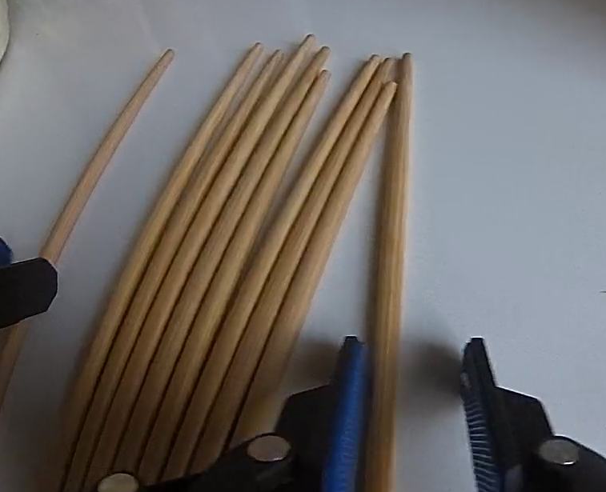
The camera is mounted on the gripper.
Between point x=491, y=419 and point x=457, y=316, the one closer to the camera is point x=491, y=419.
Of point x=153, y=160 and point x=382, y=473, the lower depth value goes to point x=382, y=473.
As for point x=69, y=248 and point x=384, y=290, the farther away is point x=69, y=248.
